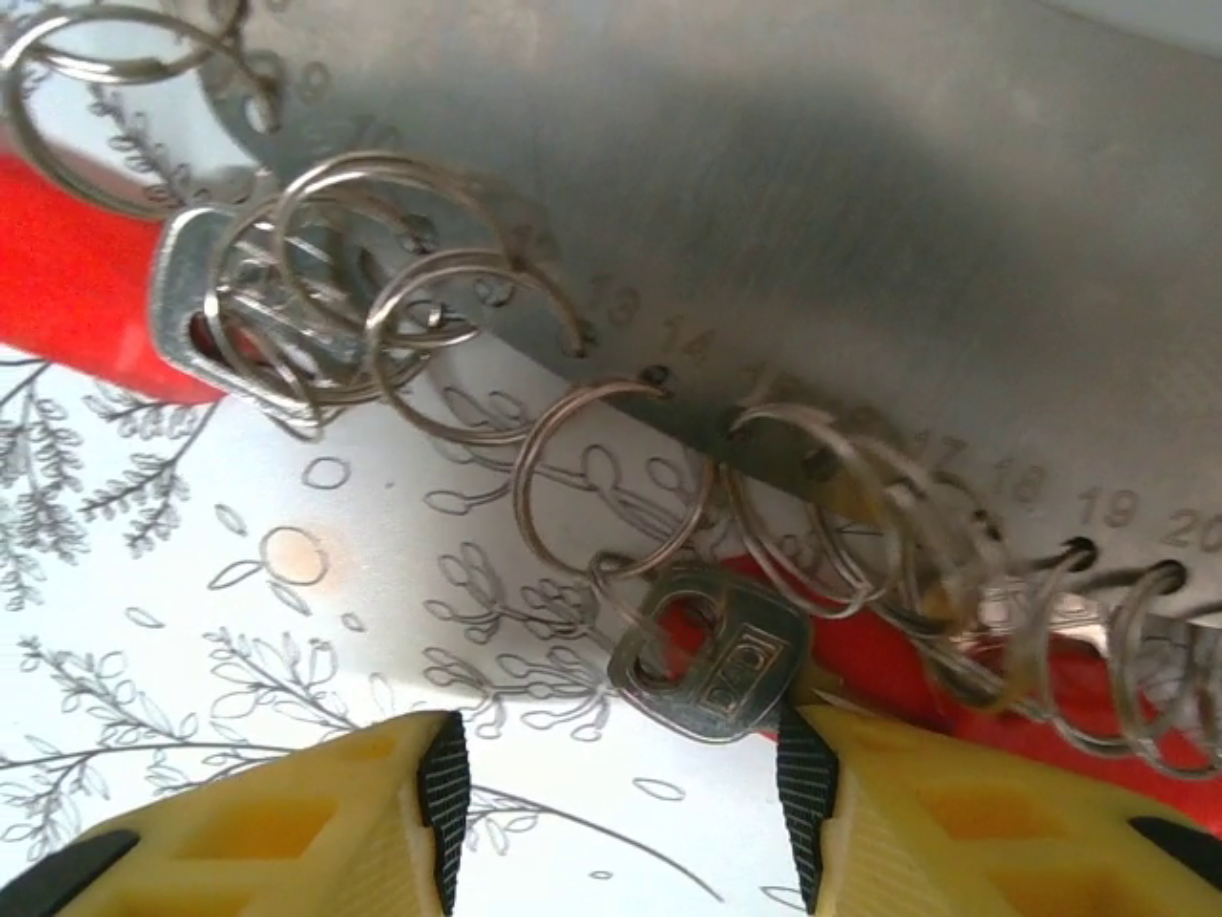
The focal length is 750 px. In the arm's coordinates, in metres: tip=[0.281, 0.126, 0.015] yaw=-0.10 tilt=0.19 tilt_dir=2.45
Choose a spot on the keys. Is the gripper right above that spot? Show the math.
Keys: at (697, 660)
Spot straight below the gripper: (632, 711)
Gap right in the picture ≈ 0.008 m
Gap up in the picture ≈ 0.009 m
Picture right, in the arm's axes = (cos(yaw), sin(yaw)) = (cos(-0.10), sin(-0.10)) = (0.995, -0.100)
Picture up, in the arm's axes = (-sin(yaw), cos(yaw)) = (0.100, 0.995)
Move = gap right * picture right + gap up * picture up = 0.008 * (0.995, -0.100) + 0.009 * (0.100, 0.995) = (0.009, 0.008) m
New position = tip + move = (0.281, 0.126) + (0.009, 0.008) = (0.290, 0.134) m
Length of the move = sqrt(0.009^2 + 0.008^2) = 0.012 m
Lined up (within 0.02 m)? 0.012 < 0.02, so yes
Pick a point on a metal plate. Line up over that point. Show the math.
Metal plate: at (860, 230)
Spot straight below the gripper: (632, 711)
Gap right in the picture ≈ 0.024 m
Gap up in the picture ≈ 0.061 m
Picture right, in the arm's axes = (cos(yaw), sin(yaw)) = (cos(-0.10), sin(-0.10)) = (0.995, -0.100)
Picture up, in the arm's axes = (-sin(yaw), cos(yaw)) = (0.100, 0.995)
Move = gap right * picture right + gap up * picture up = 0.024 * (0.995, -0.100) + 0.061 * (0.100, 0.995) = (0.030, 0.058) m
New position = tip + move = (0.281, 0.126) + (0.030, 0.058) = (0.311, 0.184) m
Length of the move = sqrt(0.030^2 + 0.058^2) = 0.065 m
Lined up to begin with (within 0.02 m)? 0.065 >= 0.02, so no
